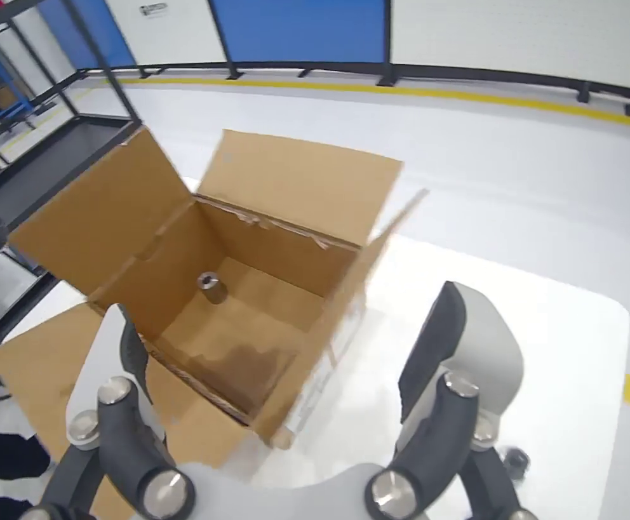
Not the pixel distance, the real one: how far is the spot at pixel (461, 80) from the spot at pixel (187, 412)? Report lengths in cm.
252.1 centimeters
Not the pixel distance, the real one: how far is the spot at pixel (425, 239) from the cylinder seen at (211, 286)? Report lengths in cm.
110.8 centimeters
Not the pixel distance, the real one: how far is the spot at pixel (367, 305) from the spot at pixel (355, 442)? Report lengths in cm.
19.9 centimeters
